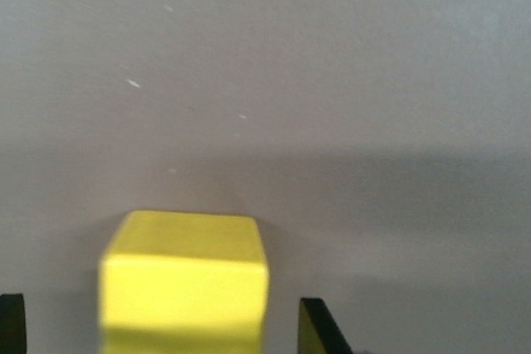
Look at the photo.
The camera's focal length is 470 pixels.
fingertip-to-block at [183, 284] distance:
3.5 cm
